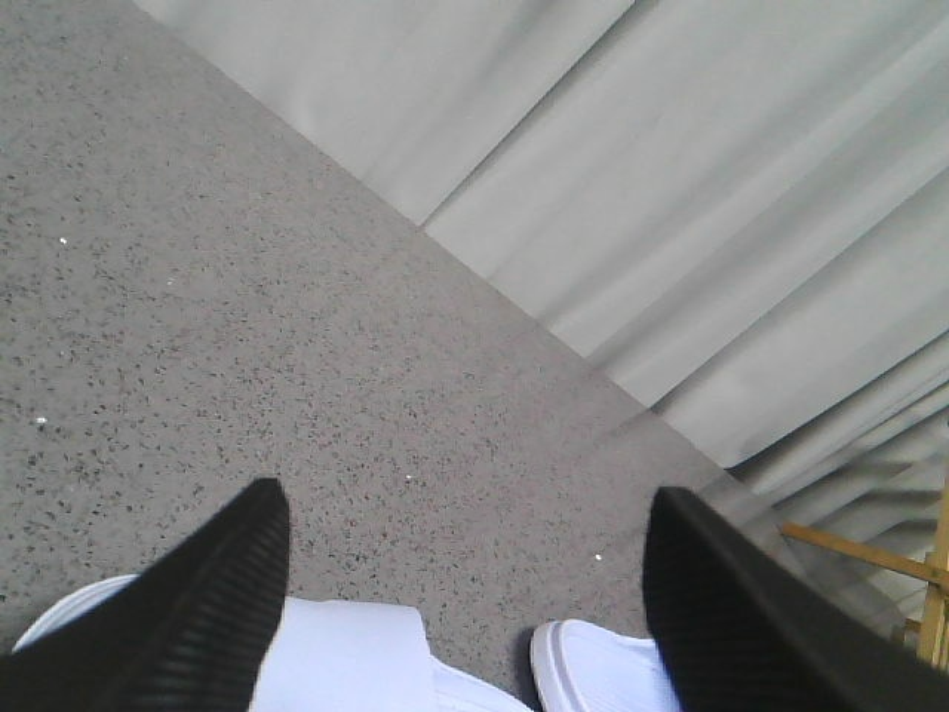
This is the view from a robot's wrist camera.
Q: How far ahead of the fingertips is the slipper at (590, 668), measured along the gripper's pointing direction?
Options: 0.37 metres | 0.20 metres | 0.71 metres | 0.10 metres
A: 0.20 metres
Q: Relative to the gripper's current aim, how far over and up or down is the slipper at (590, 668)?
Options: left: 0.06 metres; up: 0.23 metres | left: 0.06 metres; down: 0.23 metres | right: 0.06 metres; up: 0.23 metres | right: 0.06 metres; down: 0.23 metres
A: right: 0.06 metres; down: 0.23 metres
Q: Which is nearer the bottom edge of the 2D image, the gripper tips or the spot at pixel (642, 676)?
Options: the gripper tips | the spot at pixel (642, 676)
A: the spot at pixel (642, 676)
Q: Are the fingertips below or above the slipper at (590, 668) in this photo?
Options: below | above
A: above
